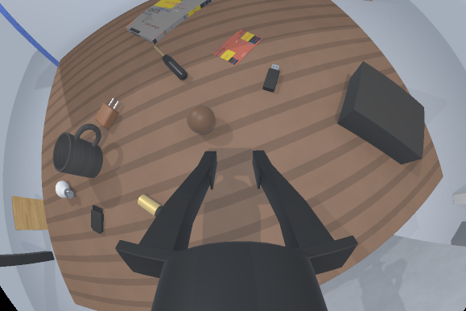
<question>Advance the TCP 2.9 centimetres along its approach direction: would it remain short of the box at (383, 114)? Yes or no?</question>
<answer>yes</answer>
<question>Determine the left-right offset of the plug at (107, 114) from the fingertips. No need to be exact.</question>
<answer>23 centimetres to the left</answer>
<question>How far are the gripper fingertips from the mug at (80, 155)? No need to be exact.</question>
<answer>25 centimetres</answer>
